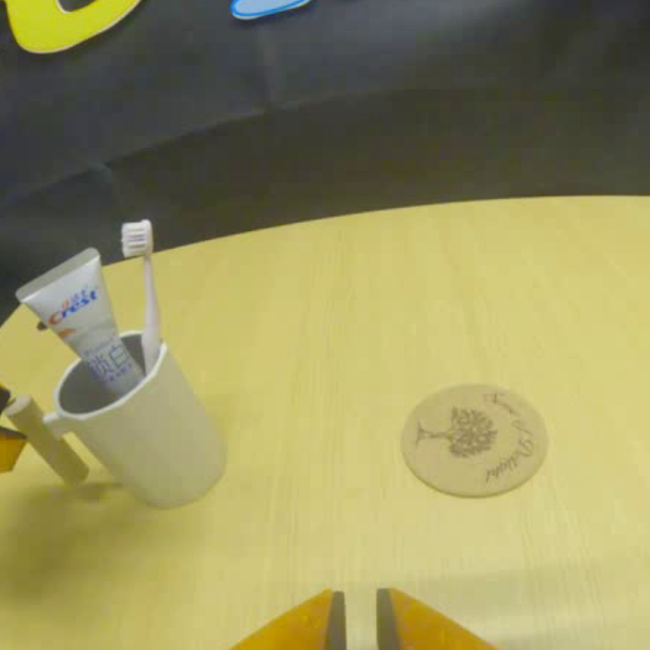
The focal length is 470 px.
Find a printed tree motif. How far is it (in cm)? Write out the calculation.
Position in the image: (469, 435)
Edges: (417, 432), (495, 432)
Size in the image = 495 - 417 = 78 px
Physical size ≈ 4.9 cm
Distance = focal length × physical size / size in the image = 470 × 4.9 / 78 = 29.5 cm
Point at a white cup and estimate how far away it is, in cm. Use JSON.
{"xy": [151, 435], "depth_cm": 23.3}
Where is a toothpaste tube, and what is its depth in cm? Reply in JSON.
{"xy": [66, 296], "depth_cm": 18.6}
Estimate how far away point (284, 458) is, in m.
0.297
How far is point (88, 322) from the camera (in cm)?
19.9
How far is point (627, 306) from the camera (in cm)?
36.7
